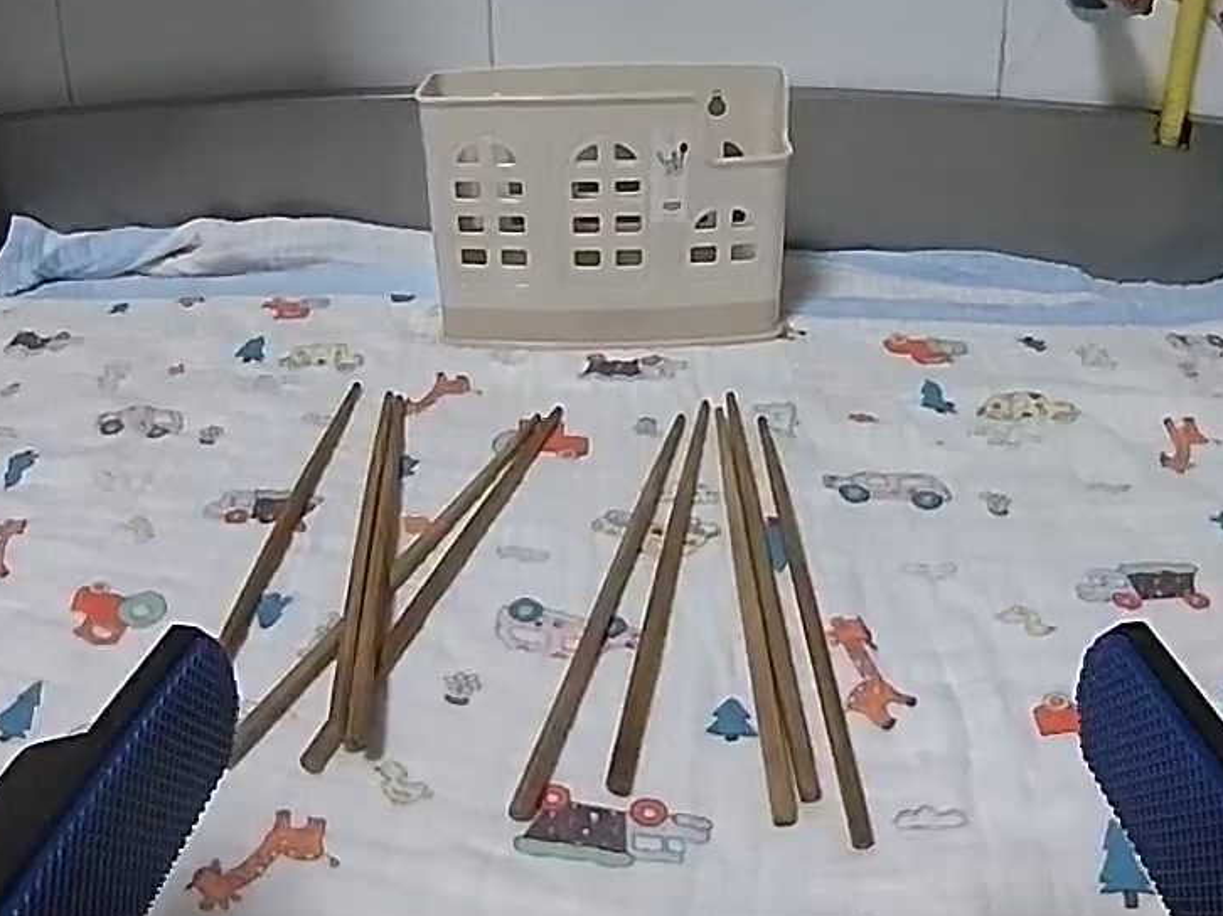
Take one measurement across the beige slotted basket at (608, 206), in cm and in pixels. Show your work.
True size ≈ 18.7 cm
Opposite edges: (431, 209), (783, 201)
Size in pixels = sqrt((783 - 431)^2 + (209 - 201)^2) = 352 px
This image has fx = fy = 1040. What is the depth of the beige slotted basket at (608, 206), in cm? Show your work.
Distance from the camera = focal length * true size / size in pixels = 1040 * 18.7 / 352 = 55.2 cm
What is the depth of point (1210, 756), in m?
0.080
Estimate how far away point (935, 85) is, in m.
0.645
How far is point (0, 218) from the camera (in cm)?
69.1
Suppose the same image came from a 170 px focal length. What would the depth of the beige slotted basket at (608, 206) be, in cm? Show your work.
Distance from the camera = focal length * true size / size in pixels = 170 * 18.7 / 352 = 9.0 cm
